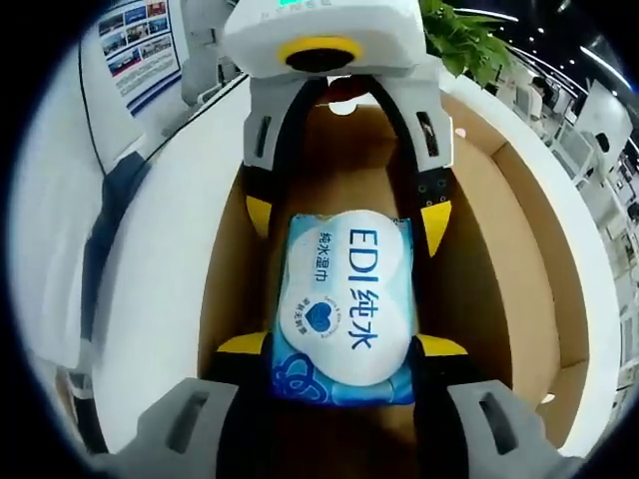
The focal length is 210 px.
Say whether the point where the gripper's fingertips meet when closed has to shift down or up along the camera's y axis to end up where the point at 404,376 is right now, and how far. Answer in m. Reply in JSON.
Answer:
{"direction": "down", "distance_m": 0.019}

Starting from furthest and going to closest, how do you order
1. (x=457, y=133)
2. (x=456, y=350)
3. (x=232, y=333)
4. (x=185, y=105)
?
(x=185, y=105) > (x=457, y=133) > (x=232, y=333) > (x=456, y=350)

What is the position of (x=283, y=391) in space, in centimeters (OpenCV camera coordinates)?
(-2.9, 8.4, 9.6)

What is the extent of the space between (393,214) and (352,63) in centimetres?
16.6

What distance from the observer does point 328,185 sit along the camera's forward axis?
23.6cm

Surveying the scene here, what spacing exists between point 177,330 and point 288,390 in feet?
0.470

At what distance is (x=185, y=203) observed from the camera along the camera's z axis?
234 millimetres

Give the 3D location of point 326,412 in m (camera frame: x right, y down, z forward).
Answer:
(-0.005, 0.130, 0.124)

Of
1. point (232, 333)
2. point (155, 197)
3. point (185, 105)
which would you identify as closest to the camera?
point (232, 333)

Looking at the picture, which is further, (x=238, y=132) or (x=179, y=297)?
(x=238, y=132)

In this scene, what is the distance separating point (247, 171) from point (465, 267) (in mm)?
153

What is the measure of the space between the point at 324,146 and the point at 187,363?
270 millimetres

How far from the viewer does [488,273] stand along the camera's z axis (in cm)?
9.4

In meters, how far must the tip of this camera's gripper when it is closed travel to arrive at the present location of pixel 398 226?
0.076

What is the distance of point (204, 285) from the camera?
0.590 ft

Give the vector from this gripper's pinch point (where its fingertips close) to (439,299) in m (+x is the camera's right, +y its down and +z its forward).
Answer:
(0.068, -0.013, 0.012)

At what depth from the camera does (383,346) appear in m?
0.098

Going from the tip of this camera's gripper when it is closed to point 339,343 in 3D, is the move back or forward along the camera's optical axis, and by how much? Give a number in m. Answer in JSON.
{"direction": "back", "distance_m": 0.029}

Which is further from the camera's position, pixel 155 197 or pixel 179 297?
pixel 155 197

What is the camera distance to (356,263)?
12.1cm

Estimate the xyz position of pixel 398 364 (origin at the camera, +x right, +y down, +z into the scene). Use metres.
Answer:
(0.034, 0.064, 0.094)

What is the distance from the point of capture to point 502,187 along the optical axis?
0.170m

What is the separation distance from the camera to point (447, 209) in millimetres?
113

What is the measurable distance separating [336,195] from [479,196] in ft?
0.485

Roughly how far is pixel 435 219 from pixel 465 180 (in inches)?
1.94

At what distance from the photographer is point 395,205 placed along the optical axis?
0.222 meters

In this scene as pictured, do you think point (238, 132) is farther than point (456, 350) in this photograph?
Yes
